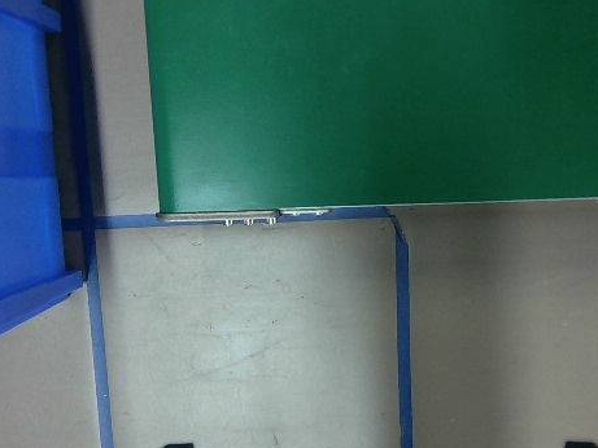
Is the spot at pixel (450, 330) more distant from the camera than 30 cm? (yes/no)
Yes

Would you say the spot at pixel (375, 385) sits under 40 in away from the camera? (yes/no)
Yes

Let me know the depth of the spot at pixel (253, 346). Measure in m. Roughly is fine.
0.47 m

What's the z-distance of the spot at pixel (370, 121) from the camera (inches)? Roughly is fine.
15 in

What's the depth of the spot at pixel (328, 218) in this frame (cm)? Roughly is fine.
46 cm

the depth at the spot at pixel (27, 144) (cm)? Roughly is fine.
42 cm

